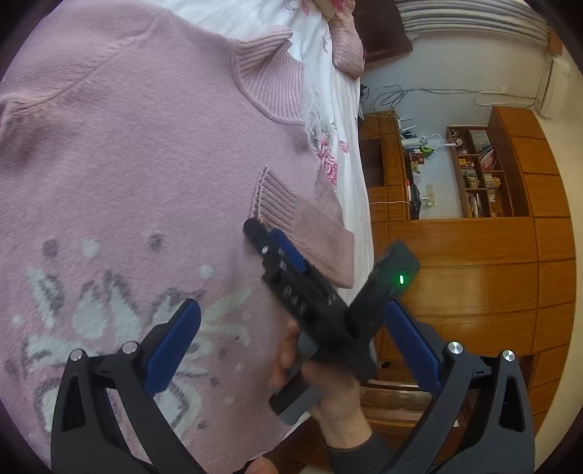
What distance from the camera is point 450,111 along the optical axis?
1.679 metres

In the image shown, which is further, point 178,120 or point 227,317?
point 227,317

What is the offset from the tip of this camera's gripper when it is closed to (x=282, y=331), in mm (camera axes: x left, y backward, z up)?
(15, -157, -90)

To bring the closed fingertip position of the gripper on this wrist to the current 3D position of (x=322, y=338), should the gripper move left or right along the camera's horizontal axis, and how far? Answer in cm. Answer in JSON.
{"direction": "right", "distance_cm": 2.3}

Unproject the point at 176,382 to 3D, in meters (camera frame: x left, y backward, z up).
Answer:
(0.104, -0.149, -0.127)

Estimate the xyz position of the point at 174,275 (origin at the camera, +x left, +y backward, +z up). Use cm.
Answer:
(9.6, -16.2, -3.0)

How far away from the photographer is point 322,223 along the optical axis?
15.78 inches

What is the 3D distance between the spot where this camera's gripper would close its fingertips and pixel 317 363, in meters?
0.084

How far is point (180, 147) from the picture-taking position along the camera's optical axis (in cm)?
16.4

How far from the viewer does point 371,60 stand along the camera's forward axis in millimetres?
1236

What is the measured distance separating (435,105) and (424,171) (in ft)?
2.717

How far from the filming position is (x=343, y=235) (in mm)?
500

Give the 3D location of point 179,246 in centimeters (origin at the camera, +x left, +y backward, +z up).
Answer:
(9.4, -16.8, -0.6)

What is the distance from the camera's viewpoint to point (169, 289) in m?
0.157

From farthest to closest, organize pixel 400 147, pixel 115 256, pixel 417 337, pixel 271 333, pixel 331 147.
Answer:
1. pixel 400 147
2. pixel 331 147
3. pixel 271 333
4. pixel 115 256
5. pixel 417 337

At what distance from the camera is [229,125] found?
211mm

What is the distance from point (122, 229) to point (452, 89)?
2.553 meters

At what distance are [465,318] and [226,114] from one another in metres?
1.893

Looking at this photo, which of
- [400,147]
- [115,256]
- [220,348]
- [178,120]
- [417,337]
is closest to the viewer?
[417,337]

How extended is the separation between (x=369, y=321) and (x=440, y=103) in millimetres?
2539

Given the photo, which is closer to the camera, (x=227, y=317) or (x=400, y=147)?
(x=227, y=317)

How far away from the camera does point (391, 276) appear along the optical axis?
16.7 cm

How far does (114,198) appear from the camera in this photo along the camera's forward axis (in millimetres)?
118

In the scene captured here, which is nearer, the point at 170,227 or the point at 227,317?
the point at 170,227

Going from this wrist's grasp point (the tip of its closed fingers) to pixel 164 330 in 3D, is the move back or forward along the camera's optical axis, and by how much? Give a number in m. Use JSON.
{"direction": "back", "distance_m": 0.051}

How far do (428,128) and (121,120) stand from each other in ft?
9.351

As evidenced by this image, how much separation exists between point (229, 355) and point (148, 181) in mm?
183
